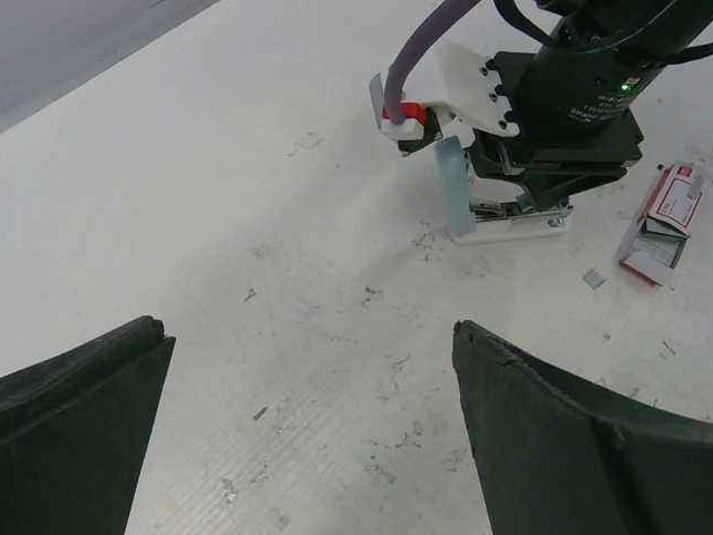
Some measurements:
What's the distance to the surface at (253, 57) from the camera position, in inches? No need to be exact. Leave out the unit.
19

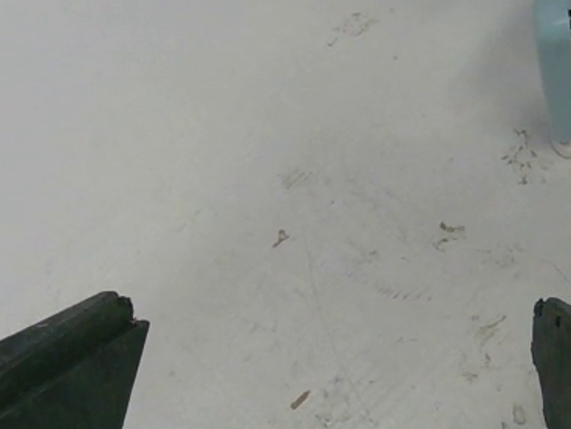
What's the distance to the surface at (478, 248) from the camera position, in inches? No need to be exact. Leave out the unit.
15

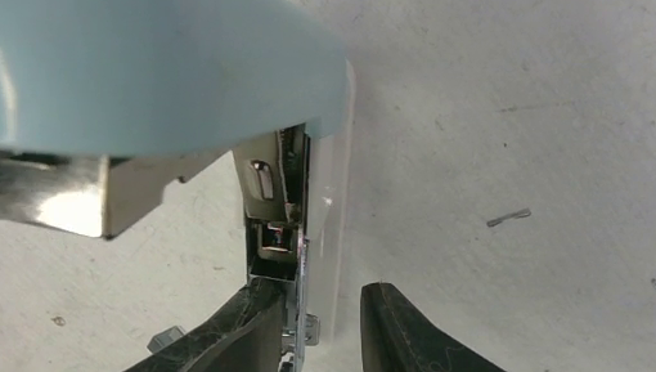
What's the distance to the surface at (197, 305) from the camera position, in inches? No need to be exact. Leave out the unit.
8

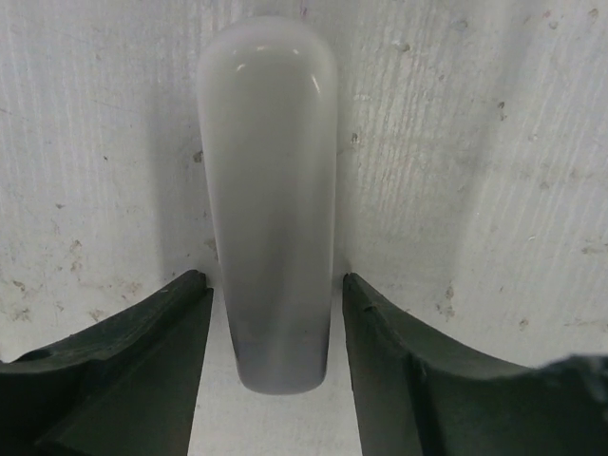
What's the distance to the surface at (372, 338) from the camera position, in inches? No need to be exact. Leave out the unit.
4

